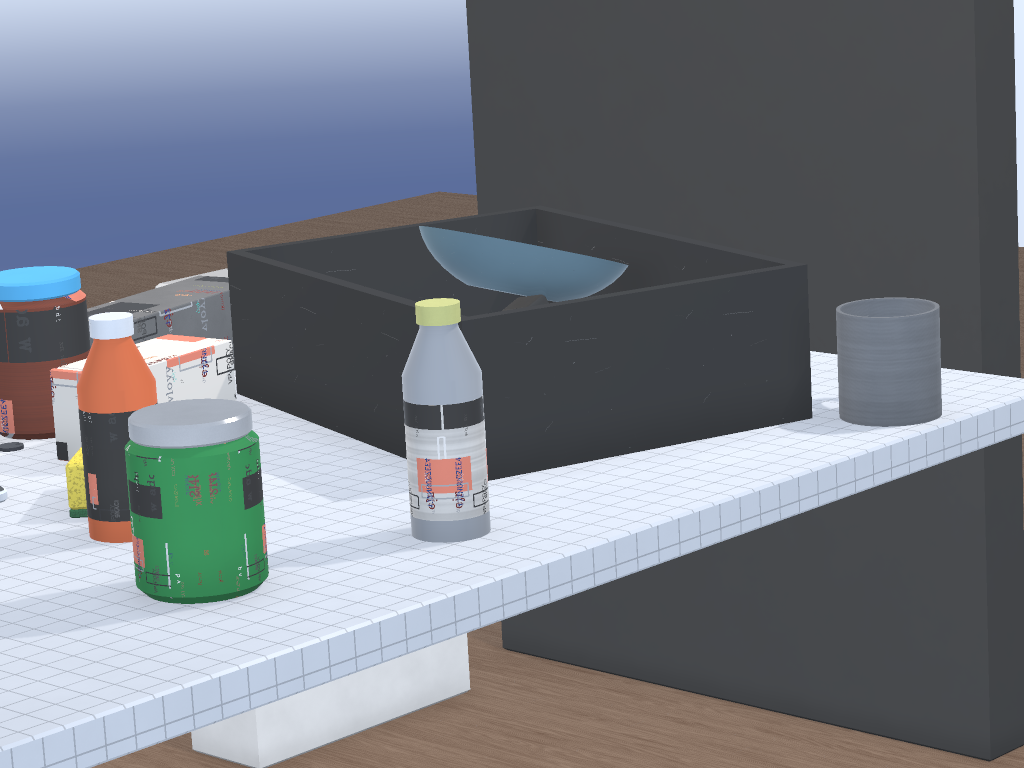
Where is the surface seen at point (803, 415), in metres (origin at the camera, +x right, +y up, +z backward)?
(0.223, -0.024, -2.381)

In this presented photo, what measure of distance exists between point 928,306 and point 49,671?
82.6 centimetres

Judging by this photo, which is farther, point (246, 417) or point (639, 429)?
point (639, 429)

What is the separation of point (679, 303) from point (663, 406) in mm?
78

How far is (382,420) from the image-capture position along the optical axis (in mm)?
2353

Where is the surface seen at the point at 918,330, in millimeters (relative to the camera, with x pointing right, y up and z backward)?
(305, 40, -2334)

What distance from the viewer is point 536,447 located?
2.265 m

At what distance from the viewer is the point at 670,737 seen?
408.3 cm

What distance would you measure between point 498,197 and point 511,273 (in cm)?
188.3

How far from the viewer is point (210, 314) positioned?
2638mm

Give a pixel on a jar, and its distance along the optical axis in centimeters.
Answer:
[196, 501], 195.9 centimeters

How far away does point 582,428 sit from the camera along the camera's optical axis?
228.2 cm

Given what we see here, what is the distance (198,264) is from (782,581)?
153.52 inches

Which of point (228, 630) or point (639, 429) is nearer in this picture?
point (228, 630)

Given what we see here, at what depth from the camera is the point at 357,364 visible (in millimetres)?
2375

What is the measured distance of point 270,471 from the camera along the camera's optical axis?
231.3 cm

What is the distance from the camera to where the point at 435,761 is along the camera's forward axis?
13.257 feet

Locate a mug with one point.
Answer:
[889, 361]

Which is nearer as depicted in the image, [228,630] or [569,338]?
[228,630]
